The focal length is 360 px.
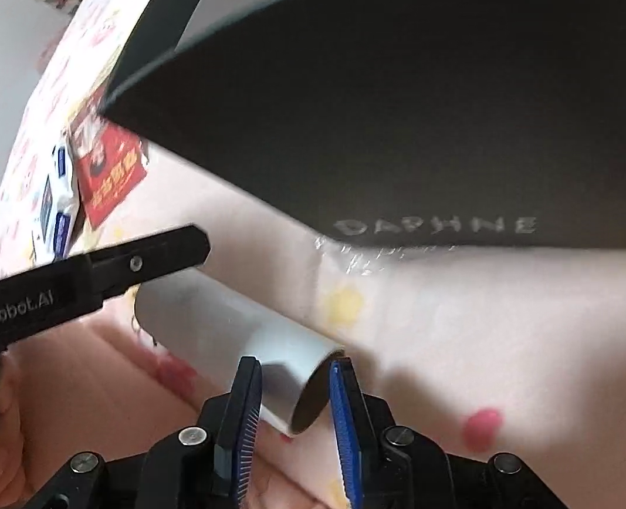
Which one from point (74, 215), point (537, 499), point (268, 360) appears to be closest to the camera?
point (537, 499)

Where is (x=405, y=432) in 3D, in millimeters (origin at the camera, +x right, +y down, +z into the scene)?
(22, 41, 75)

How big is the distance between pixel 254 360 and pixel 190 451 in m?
0.043

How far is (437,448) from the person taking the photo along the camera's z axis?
0.070 m

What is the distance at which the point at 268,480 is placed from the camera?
0.122 m

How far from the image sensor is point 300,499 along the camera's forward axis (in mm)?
117

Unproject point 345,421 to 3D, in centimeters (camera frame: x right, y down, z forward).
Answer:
(0.8, 4.1, 8.3)

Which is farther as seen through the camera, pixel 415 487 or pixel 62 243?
pixel 62 243

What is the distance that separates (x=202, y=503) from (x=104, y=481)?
0.072 feet

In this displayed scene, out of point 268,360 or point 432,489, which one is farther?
point 268,360

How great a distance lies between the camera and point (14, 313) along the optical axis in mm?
81

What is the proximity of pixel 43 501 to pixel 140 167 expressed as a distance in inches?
7.47

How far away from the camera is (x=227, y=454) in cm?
6.9

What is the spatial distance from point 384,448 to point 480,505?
0.087ft

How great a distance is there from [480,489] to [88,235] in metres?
0.259

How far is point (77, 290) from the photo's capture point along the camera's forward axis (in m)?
0.094

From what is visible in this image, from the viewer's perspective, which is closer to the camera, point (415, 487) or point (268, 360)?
point (415, 487)

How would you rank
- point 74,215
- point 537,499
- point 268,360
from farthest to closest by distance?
point 74,215, point 268,360, point 537,499

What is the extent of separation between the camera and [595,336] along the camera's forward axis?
0.079 metres

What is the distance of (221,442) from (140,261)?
64 mm

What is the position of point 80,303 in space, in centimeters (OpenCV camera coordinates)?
(-7.2, 1.5, 9.5)

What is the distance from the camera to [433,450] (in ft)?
0.229

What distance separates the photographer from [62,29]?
148.4cm
